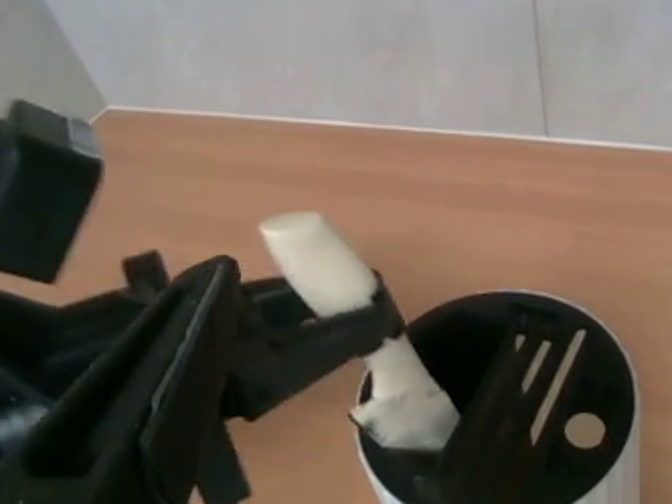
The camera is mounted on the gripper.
Q1. I'd like the distance from the camera to the surface at column 379, row 116.
A1. 935 mm

Q2. Depth reading at the surface at column 539, row 158?
A2. 799 mm

Q3. Can you tell if the surface at column 349, row 183 is more than 400 mm away from the camera? (Y/N)
A3. Y

